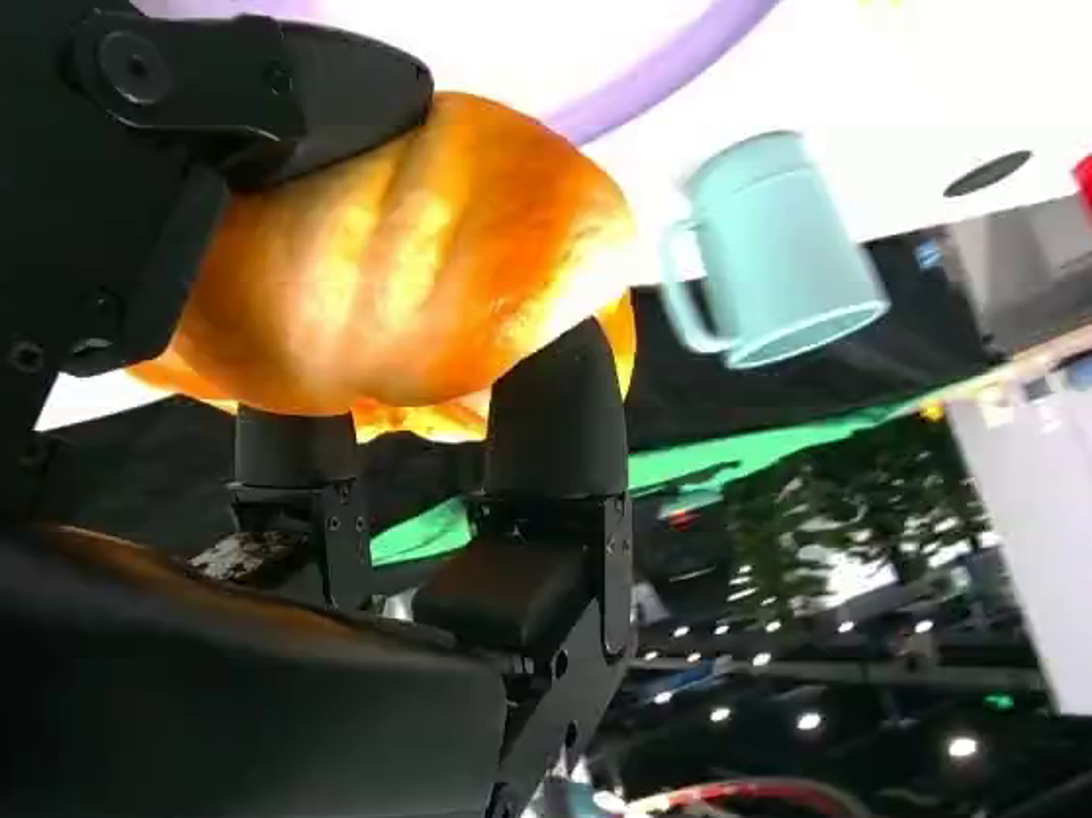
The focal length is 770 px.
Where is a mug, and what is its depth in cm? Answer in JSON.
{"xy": [793, 284], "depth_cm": 34.3}
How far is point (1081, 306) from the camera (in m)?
1.88
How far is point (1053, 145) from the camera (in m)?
0.50
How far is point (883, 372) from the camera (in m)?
0.93
